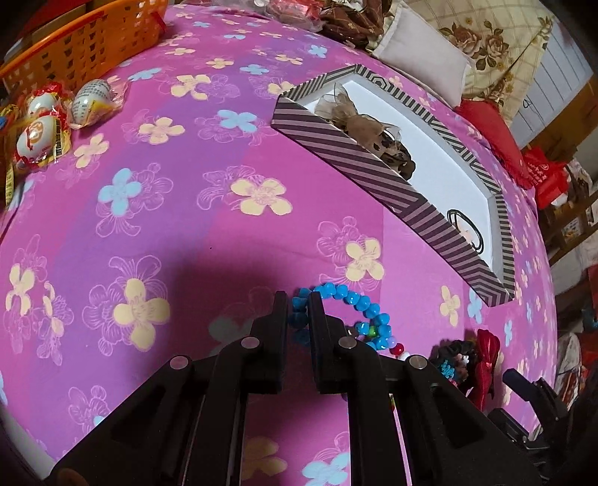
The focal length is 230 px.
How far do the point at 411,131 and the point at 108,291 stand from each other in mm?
396

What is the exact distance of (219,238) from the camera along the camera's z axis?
0.467ft

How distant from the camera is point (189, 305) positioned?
121mm

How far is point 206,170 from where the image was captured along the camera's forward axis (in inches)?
6.26

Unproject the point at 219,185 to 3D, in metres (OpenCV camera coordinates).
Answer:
(-0.055, -0.043, 0.158)

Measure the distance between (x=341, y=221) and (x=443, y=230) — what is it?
3.79 inches

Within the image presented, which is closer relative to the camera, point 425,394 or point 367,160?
point 425,394

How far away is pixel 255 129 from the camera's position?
0.191m

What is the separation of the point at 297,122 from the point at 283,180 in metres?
0.056

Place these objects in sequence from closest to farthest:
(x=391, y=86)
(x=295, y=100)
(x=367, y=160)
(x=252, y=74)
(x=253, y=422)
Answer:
(x=253, y=422) < (x=367, y=160) < (x=295, y=100) < (x=252, y=74) < (x=391, y=86)

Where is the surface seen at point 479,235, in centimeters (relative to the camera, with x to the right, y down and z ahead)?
(25.4, -1.3, 24.4)

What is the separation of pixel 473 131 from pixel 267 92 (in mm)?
546

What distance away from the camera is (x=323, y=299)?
0.485 feet

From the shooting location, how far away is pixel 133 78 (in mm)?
178

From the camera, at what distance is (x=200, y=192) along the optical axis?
151mm

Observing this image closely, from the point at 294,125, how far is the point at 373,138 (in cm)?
7.0

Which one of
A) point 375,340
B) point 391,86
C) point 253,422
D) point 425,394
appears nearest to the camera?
point 425,394

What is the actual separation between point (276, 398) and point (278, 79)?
33.2 cm

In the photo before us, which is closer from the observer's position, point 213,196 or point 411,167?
point 213,196

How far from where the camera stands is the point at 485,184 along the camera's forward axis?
0.957 feet

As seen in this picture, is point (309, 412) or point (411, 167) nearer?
point (309, 412)

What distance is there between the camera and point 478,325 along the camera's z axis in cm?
18.6

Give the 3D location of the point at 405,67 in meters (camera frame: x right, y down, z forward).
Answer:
(0.393, -0.635, 0.571)
